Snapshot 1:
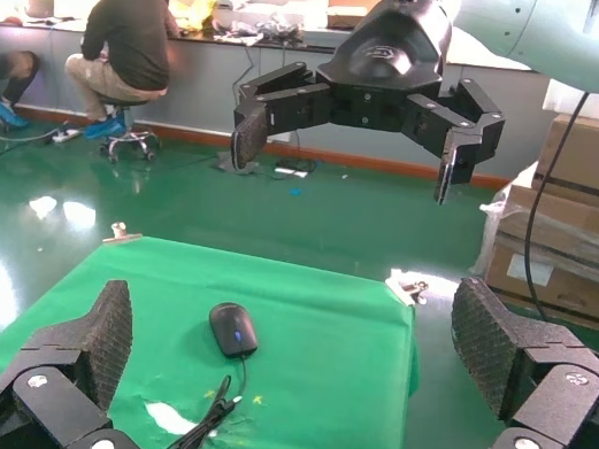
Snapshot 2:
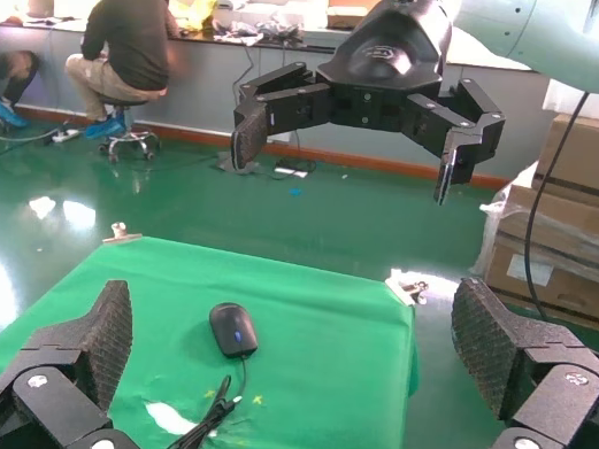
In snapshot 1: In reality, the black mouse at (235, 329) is 2.3 in wide.
